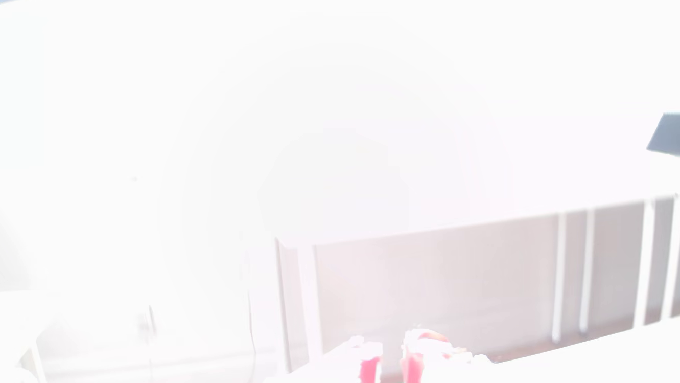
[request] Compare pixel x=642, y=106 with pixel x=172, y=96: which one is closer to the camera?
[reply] pixel x=172, y=96
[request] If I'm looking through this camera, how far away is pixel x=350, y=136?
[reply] 1.80 m
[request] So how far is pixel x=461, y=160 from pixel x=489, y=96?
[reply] 0.22 m
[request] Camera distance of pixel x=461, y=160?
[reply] 1.88 m
